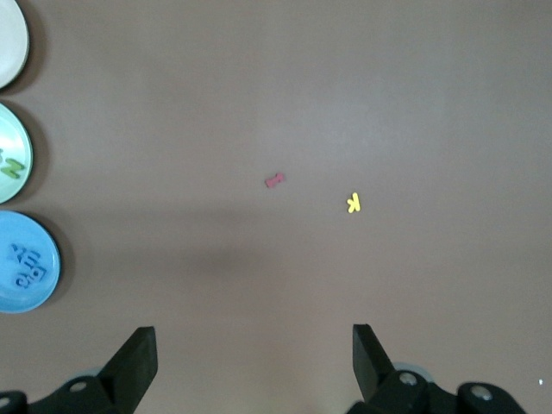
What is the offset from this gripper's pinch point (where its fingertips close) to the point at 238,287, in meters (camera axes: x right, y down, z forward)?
(-0.065, 0.094, 0.482)

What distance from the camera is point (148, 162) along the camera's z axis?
0.616 metres

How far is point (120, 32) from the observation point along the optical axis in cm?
58.4

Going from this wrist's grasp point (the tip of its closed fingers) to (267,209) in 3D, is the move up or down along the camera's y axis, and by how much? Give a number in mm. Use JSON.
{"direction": "up", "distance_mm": 58}

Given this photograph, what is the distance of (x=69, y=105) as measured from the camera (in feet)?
1.983

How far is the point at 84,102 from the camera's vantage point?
0.603m

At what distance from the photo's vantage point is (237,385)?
2.212ft

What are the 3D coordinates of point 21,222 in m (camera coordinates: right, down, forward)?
(-0.483, 0.027, 0.622)

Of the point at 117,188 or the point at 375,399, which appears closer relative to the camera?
the point at 375,399

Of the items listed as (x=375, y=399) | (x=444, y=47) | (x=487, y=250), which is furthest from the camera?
(x=487, y=250)

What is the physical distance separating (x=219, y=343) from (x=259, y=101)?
1.553 ft

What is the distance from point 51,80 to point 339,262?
0.626 meters

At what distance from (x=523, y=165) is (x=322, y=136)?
370mm

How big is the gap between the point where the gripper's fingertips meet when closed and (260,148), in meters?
0.476

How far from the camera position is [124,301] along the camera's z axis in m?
0.655

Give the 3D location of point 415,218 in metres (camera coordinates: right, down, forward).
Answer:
(0.256, 0.019, 0.620)

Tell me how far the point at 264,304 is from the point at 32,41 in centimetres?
63.8

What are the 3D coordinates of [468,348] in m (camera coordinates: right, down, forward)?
(0.377, 0.276, 0.653)

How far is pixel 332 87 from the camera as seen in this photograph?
59.1 centimetres

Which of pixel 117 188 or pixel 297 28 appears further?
pixel 117 188

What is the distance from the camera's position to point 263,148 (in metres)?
0.608

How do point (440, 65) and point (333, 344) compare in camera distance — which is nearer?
point (440, 65)

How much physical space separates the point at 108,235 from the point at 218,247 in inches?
8.43

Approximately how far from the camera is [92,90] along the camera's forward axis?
0.600 m

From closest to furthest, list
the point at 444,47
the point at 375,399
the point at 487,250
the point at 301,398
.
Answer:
the point at 375,399, the point at 444,47, the point at 487,250, the point at 301,398

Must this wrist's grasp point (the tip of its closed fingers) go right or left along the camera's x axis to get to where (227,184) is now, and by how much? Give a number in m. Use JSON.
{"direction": "left", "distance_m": 0.083}

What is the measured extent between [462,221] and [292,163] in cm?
33.5
